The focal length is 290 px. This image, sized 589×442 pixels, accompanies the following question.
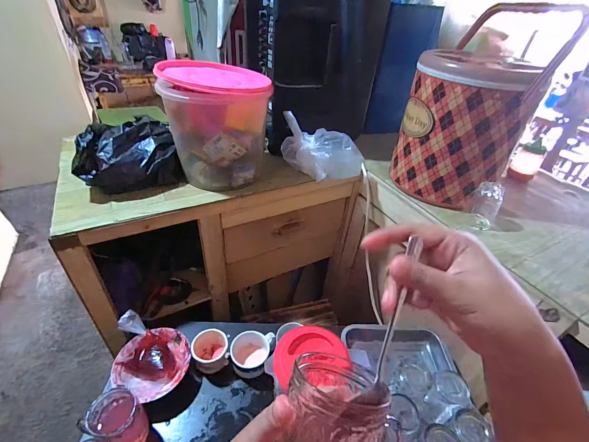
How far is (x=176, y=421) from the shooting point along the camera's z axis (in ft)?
1.997

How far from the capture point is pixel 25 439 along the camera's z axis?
1.187 meters

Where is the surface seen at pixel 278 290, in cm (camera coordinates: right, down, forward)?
(-6.1, 26.2, 110.5)

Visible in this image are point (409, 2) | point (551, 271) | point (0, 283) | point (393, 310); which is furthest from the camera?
point (0, 283)

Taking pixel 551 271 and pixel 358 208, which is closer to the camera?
pixel 551 271

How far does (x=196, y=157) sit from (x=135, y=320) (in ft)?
1.325

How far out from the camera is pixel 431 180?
731 millimetres

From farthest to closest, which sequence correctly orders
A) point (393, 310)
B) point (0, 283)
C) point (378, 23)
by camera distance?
point (0, 283), point (378, 23), point (393, 310)

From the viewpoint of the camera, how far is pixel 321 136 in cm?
75.7

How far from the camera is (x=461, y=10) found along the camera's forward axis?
2.636 ft

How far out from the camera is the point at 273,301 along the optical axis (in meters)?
1.090

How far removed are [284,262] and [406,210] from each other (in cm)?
47.0

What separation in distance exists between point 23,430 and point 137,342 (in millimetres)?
1095

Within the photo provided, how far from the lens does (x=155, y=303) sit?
2.820 feet

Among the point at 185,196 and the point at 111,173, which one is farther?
the point at 185,196

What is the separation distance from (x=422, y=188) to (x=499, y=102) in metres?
0.236

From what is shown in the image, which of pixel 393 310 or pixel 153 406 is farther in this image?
pixel 153 406

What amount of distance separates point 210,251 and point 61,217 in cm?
33.0

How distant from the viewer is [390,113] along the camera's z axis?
116.6cm

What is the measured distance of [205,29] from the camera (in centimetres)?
134.7

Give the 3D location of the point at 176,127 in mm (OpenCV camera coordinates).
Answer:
(-269, -214, 674)

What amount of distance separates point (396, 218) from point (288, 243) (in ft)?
1.249

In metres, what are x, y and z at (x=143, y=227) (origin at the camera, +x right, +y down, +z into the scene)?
(-0.337, 0.015, 0.656)
